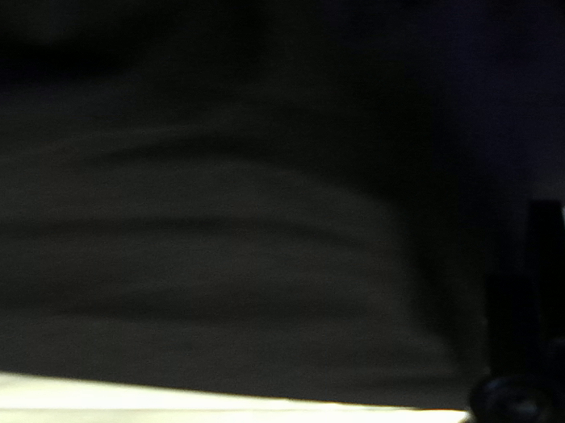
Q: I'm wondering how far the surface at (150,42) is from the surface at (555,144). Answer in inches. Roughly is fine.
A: 3 inches.
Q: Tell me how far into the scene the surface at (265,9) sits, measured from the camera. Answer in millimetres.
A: 165 millimetres.
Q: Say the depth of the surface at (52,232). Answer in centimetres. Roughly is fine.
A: 18 centimetres.
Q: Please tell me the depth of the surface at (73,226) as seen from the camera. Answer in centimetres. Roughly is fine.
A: 18 centimetres.
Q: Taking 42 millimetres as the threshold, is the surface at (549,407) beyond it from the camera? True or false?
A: True.
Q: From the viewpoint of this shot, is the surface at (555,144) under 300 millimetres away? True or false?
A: True.
